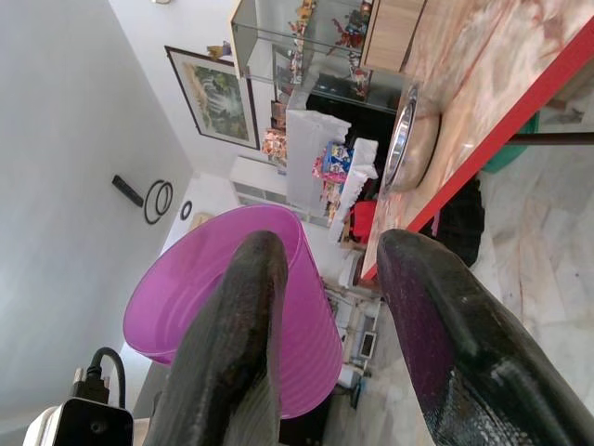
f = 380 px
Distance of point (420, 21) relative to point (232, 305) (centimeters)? Roughly 114.9 centimeters.
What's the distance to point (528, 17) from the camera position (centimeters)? Roughly 32.6 centimeters.
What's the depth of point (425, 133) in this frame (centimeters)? Roughly 48.7 centimeters.
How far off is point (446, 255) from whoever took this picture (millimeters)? Roughly 75 millimeters.
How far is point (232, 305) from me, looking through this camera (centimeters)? Roughly 6.2 centimeters.
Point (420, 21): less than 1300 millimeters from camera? Yes.
